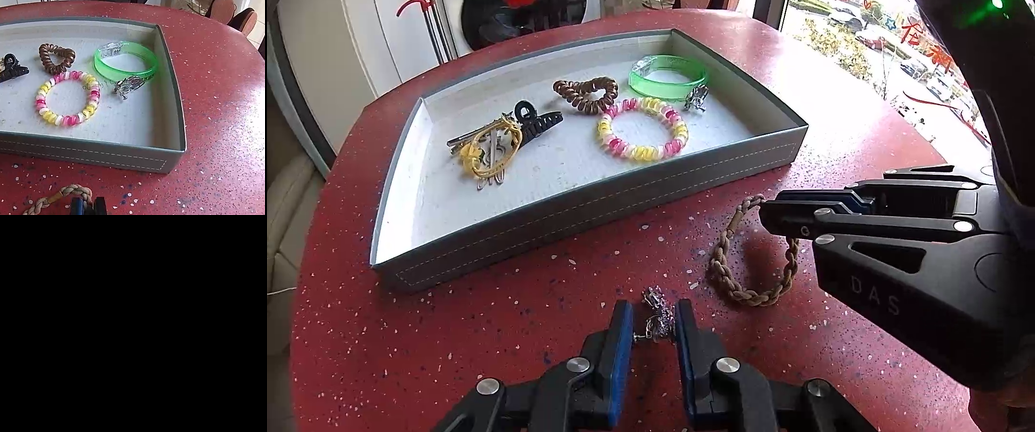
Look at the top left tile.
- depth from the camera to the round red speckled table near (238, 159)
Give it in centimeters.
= 18.2
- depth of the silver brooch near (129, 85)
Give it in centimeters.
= 20.1
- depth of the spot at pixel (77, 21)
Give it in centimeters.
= 26.7
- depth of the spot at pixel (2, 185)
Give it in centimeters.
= 12.5
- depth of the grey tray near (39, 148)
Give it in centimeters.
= 13.2
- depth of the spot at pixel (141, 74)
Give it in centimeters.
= 21.0
